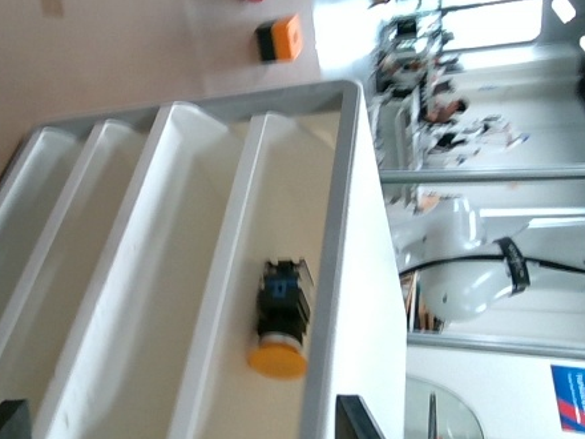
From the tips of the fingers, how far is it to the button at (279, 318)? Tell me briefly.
Something like 16.2 centimetres.
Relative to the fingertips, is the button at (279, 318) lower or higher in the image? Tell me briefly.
In the image, the button at (279, 318) appears higher than the fingertips.
